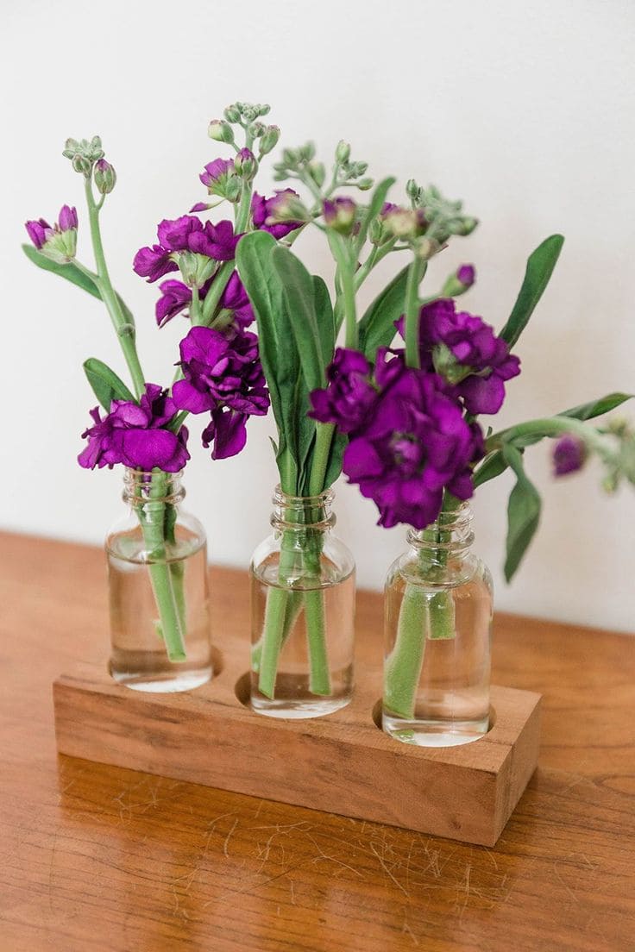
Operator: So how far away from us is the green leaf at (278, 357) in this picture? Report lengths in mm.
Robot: ~636 millimeters
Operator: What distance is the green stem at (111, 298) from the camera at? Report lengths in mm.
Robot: ~671 millimeters
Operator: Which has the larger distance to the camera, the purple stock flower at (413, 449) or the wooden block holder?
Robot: the wooden block holder
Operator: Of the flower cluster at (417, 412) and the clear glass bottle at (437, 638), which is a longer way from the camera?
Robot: the clear glass bottle
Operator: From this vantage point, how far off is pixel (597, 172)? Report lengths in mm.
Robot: ~748 millimeters
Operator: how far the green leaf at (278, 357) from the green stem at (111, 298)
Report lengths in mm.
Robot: ~78 millimeters
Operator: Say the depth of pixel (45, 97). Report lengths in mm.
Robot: ~838 millimeters
